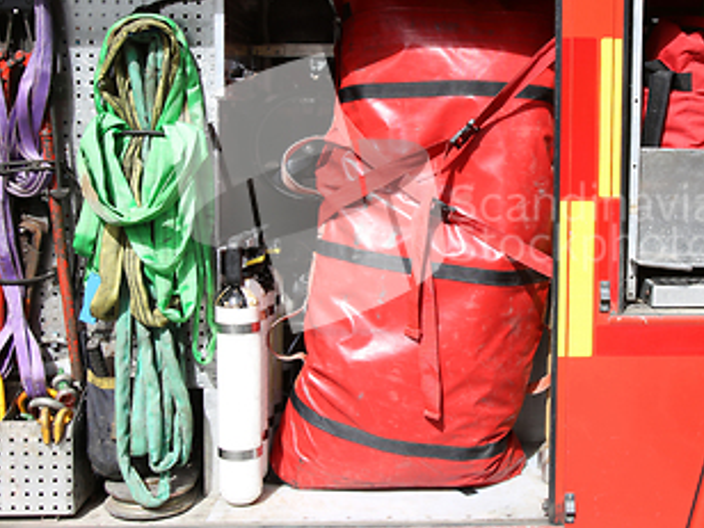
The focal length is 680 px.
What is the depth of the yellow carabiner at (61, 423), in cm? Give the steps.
Edges: (70, 407), (53, 443)
Physical size: about 12.7 cm
Size in pixels = sqrt((70 - 53)^2 + (443 - 407)^2) = 40 px
Depth = focal length * physical size / size in pixels = 680 * 12.7 / 40 = 215.9 cm
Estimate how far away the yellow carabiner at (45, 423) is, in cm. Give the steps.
Edges: (45, 406), (45, 444)
Physical size: about 12.0 cm
Size in pixels = 444 - 406 = 38 px
Depth = focal length * physical size / size in pixels = 680 * 12.0 / 38 = 214.7 cm
